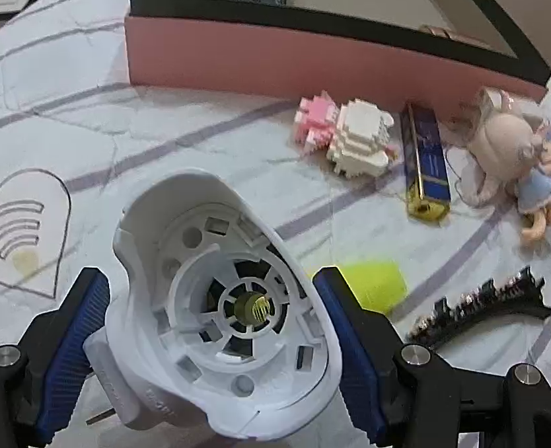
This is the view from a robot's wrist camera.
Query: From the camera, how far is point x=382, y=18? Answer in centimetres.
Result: Somewhere near 31.7 cm.
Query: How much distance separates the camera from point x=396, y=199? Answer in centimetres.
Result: Approximately 21.0 cm.
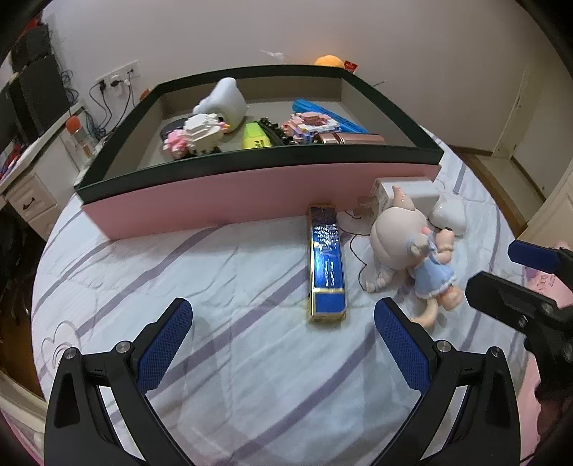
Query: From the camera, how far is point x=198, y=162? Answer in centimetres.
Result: Somewhere near 11.5 cm.
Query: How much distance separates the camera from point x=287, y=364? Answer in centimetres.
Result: Approximately 10.6 cm.
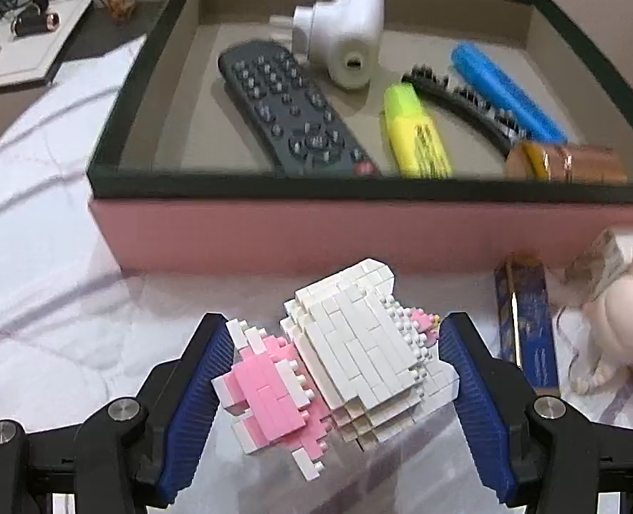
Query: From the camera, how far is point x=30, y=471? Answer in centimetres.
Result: Somewhere near 6.3 cm.
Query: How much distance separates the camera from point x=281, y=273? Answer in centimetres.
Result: Approximately 18.5 cm.
